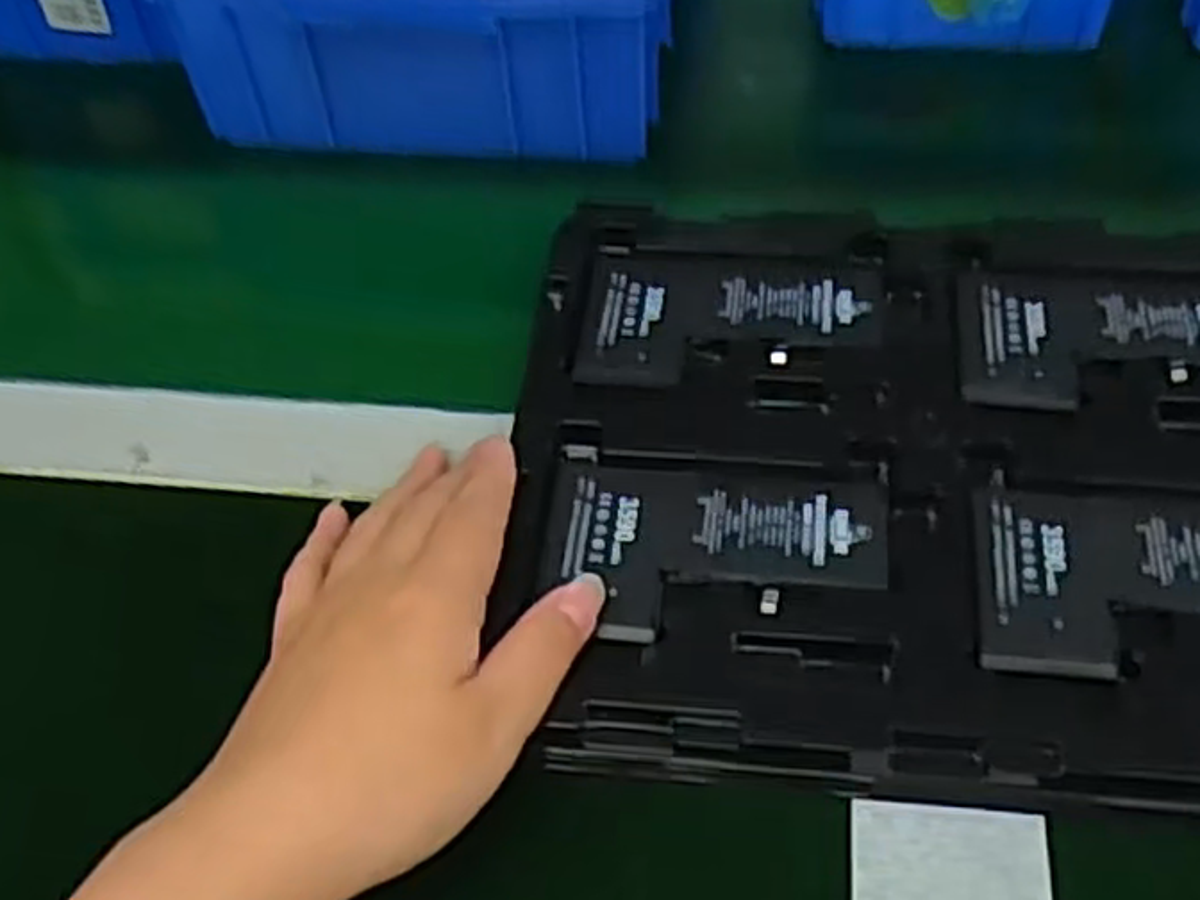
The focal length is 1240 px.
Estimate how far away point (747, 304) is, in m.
0.43
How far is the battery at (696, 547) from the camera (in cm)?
37.1
